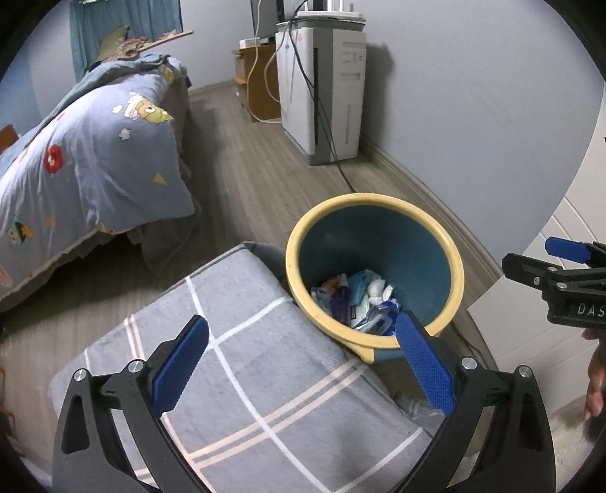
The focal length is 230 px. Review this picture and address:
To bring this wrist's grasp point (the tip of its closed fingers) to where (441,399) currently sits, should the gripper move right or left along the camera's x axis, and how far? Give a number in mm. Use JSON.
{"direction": "right", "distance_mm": 49}

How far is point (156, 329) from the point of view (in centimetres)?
27.5

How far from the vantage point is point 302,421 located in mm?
208

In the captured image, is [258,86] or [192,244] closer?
[192,244]

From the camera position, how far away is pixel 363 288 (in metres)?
0.491

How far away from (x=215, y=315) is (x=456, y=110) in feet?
2.429

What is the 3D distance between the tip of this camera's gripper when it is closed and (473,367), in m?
0.094

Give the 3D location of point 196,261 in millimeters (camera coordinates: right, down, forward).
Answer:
(-313, 32, 636)

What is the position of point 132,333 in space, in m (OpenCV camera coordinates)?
(-0.259, 0.127, 0.268)

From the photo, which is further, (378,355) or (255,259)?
(255,259)

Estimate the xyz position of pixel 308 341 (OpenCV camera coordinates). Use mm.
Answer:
(6, 109, 263)

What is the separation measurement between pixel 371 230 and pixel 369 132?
2.244 ft

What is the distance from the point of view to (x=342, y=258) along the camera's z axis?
48.1cm

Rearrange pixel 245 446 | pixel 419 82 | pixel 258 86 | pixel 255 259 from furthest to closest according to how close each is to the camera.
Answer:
1. pixel 258 86
2. pixel 419 82
3. pixel 255 259
4. pixel 245 446

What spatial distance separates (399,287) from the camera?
18.61 inches

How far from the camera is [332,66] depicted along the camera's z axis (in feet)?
1.995

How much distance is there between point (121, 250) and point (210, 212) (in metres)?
0.386

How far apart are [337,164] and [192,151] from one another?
2.585ft

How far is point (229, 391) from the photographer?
9.10 inches

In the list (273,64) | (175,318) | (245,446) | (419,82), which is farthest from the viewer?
(273,64)

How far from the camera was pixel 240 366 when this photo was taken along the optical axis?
0.250m

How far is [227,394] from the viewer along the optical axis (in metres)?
0.229

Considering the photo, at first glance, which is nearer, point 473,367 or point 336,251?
point 473,367

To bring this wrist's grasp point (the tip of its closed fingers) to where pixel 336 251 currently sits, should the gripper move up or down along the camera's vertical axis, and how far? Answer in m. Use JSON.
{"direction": "up", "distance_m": 0.031}

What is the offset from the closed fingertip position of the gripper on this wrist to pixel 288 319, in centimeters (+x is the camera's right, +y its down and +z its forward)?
(-1.8, 5.1, 15.2)

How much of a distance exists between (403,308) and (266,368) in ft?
1.102

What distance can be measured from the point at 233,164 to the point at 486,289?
1082 mm
